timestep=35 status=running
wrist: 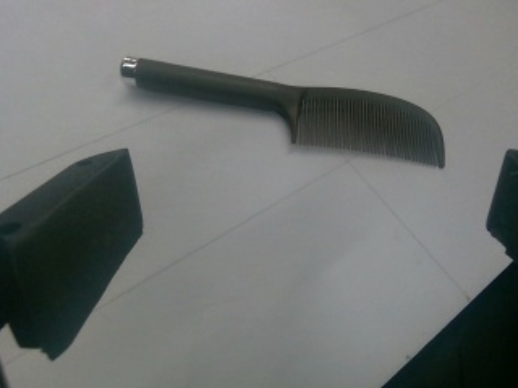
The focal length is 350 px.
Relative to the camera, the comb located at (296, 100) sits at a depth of 230 millimeters.
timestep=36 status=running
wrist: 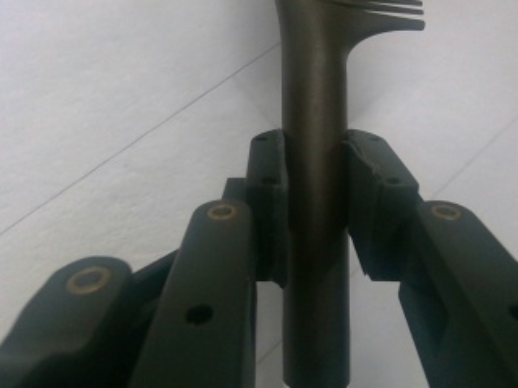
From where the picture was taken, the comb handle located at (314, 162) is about 101 millimeters away.
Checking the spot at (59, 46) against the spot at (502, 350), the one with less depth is the spot at (502, 350).
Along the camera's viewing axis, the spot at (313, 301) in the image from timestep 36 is 100 millimeters out.
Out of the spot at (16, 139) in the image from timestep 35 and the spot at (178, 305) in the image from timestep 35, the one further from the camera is the spot at (16, 139) in the image from timestep 35.
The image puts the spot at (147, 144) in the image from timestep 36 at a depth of 139 millimeters.
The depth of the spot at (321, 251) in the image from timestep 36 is 99 millimeters.
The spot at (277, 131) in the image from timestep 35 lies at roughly 230 millimeters from the camera.
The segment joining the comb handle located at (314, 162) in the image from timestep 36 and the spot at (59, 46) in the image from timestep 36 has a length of 115 millimeters.
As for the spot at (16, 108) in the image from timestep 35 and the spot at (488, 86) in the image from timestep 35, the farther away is the spot at (488, 86) in the image from timestep 35.
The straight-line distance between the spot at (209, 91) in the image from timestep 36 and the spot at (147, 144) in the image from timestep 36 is 32 millimeters.
